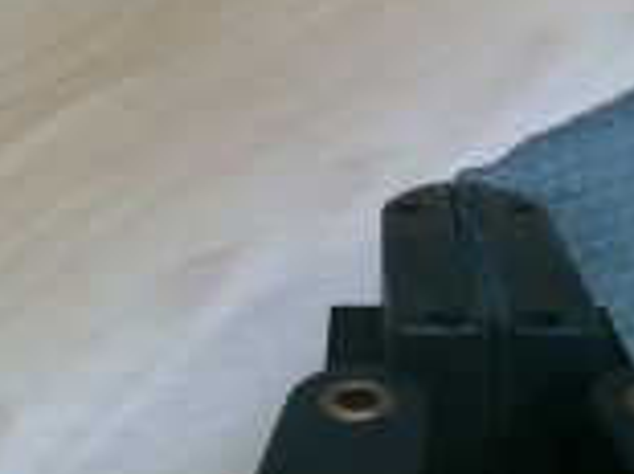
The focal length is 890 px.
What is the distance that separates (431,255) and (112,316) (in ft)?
0.32

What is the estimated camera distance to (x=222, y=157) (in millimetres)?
188

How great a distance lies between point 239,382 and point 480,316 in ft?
0.30

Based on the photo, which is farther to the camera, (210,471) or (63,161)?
(63,161)

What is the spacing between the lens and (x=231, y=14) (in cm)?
20.2

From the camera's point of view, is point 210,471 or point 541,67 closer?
point 210,471

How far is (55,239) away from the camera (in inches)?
7.28

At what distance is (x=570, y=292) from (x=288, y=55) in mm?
124

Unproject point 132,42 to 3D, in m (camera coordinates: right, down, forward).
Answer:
(-0.041, -0.044, 0.202)

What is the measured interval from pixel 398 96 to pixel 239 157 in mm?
36

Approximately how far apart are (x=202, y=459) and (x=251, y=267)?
38 millimetres

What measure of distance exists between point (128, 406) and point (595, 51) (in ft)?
0.39

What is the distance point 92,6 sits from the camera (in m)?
0.21

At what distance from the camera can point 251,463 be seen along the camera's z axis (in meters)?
0.16

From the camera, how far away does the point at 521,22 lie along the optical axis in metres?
0.19

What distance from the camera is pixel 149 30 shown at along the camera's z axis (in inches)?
8.00

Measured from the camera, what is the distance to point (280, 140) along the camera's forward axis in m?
0.19

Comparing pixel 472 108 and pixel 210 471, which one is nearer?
pixel 210 471

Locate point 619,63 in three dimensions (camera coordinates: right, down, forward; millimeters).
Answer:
(65, -37, 185)

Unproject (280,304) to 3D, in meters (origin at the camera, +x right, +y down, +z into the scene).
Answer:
(-0.007, 0.013, 0.173)

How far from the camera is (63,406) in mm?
171
